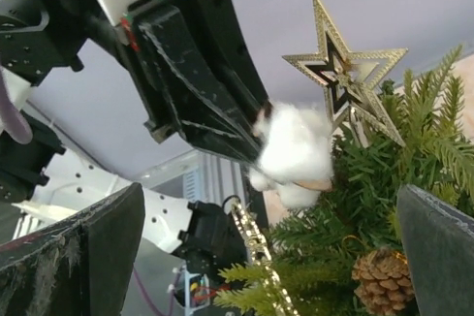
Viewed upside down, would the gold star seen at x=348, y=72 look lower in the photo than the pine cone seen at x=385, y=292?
yes
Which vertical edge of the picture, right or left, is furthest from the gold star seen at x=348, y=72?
left
